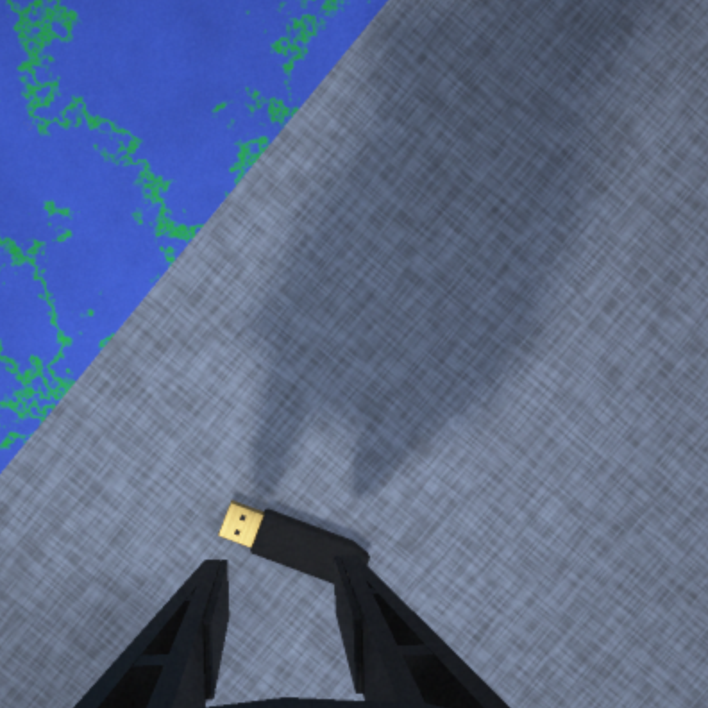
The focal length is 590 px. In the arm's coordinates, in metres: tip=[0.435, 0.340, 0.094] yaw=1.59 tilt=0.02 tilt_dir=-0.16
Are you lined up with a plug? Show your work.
Plug: pixel (288, 540)
Spot straight below the gripper: (280, 536)
Error right in the picture ~ 0.002 m
Error up in the picture ~ -0.002 m
Picture right, in the arm's axes = (cos(yaw), sin(yaw)) = (cos(1.59), sin(1.59)) = (-0.019, 1.000)
Picture up, in the arm's axes = (-sin(yaw), cos(yaw)) = (-1.000, -0.019)
Move = error right * picture right + error up * picture up = 0.002 * (-0.019, 1.000) + (-0.002) * (-1.000, -0.019) = (0.002, 0.002) m
New position = tip + move = (0.435, 0.340) + (0.002, 0.002) = (0.437, 0.342) m
Distance to move = sqrt(0.002**2 + 0.002**2) = 0.003 m
Lined up (within 0.02 m)? 0.003 < 0.02, so yes
